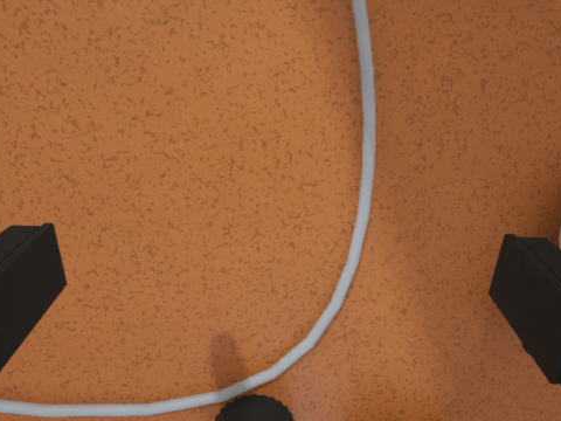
Prompt: How far does the camera sit from the point at [497, 61]? (Unit: meters) Answer in a sentence.
Response: The depth is 0.168 meters.

Prompt: Farther one, the point at [230, 50] or the point at [159, 406]? Answer in a sentence.
Response: The point at [159, 406] sits farther back.

Prompt: How far from the camera would you say the point at [457, 8] is? (Unit: meters) Answer in a sentence.
Response: The depth is 0.162 meters.

Prompt: Need to know if the point at [320, 209] is further from the camera than the point at [400, 415]. Return a boolean.
Response: false

Prompt: Is the point at [295, 350] less than 0.1 meters away from where the picture was taken? Return a boolean.
Response: false

Prompt: distance the point at [497, 61] and the point at [320, 209]
(Unit: meters) Tell me briefly.
Response: approx 0.088 meters

Prompt: Tell me the distance between the point at [295, 350] and the point at [400, 415]. (Unit: meters) Tell me briefly.
Response: Straight line: 0.063 meters.

